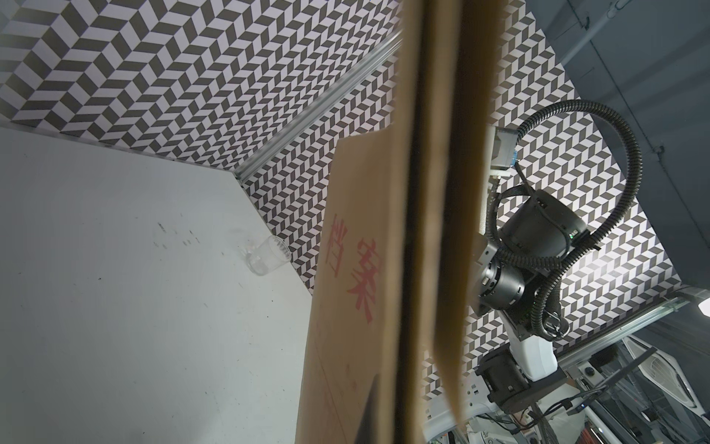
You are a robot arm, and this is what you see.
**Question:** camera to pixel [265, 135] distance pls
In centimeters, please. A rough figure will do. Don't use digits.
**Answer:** Seventy-one centimetres

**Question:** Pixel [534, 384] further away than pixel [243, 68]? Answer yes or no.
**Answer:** No

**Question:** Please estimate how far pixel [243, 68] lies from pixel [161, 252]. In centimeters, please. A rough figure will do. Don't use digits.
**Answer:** Thirty-seven centimetres

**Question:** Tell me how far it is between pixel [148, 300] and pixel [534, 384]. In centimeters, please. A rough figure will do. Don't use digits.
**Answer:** Sixty-one centimetres

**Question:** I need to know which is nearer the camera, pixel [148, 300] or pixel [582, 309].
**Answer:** Pixel [148, 300]

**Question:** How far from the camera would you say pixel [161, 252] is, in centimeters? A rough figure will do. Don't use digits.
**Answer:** Forty-three centimetres

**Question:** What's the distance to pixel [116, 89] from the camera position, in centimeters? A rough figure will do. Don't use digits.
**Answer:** Thirty-nine centimetres

